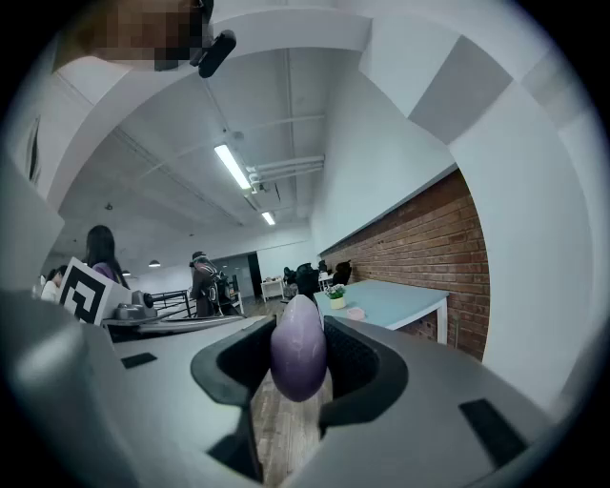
pixel column 420, row 167 z distance from camera - 2 feet.
lens-to-pixel column 229, row 240 distance - 16 feet.
farther object (pixel column 335, row 311 | pixel column 290, row 264) - Pixel column 290, row 264.
sensor-to-pixel column 345, row 243 distance - 9 feet.
sensor-to-pixel column 178, row 239 distance - 14 feet.
